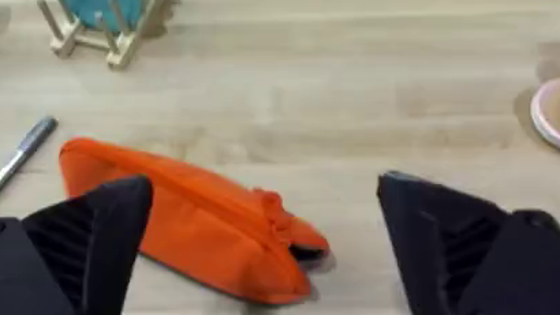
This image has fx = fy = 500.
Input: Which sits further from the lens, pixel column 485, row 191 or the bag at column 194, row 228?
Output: Pixel column 485, row 191
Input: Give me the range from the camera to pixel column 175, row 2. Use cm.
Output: About 57.4 centimeters
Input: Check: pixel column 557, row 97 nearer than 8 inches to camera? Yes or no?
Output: No
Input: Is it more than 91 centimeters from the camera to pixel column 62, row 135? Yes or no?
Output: No
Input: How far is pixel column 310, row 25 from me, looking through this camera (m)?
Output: About 0.555 meters
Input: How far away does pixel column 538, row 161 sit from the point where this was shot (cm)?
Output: About 47.3 centimeters
